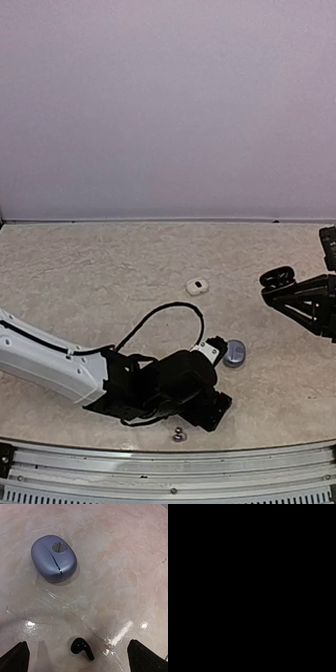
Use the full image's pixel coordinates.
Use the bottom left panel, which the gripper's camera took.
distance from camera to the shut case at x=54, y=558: 12.7 cm.
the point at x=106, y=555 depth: 17.1 cm.
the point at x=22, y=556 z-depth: 15.2 cm.
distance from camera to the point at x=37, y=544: 13.2 cm.
